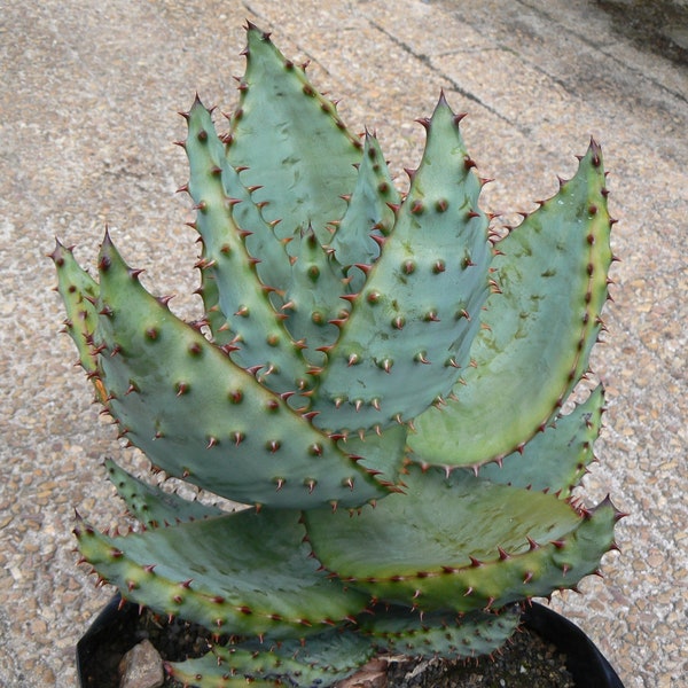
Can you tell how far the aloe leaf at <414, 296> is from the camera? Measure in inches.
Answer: 19.4
